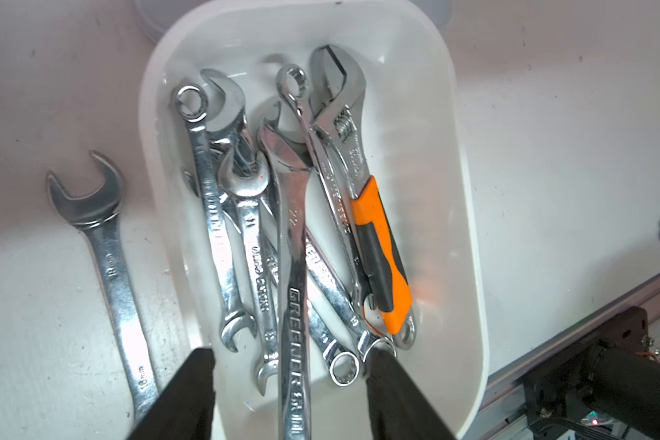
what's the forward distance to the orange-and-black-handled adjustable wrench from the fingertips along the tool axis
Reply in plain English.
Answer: Depth-wise, along the approach, the orange-and-black-handled adjustable wrench lies in front of the fingers by 0.160m.
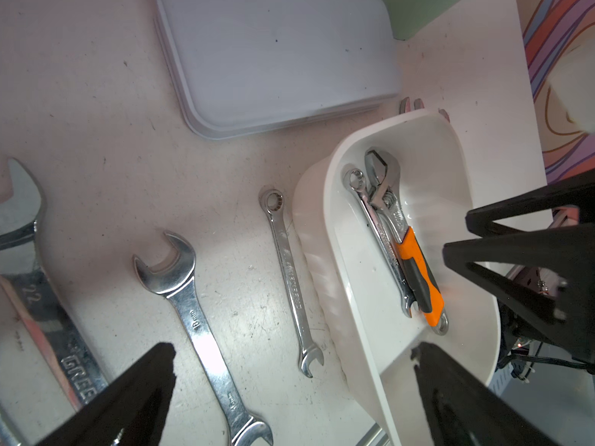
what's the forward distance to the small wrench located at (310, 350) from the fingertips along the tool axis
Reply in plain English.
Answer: Depth-wise, along the approach, the small wrench located at (310, 350) lies in front of the fingers by 0.081m.
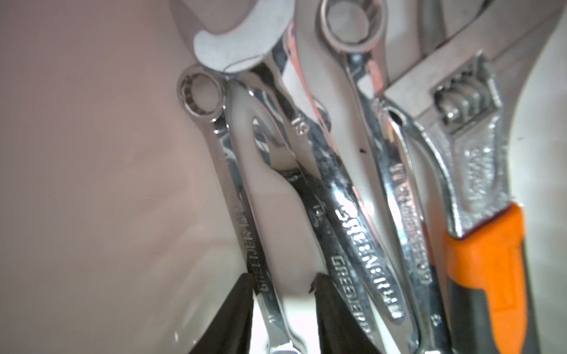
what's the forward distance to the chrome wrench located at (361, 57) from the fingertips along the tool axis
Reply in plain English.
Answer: Depth-wise, along the approach, the chrome wrench located at (361, 57) lies in front of the fingers by 0.012m.
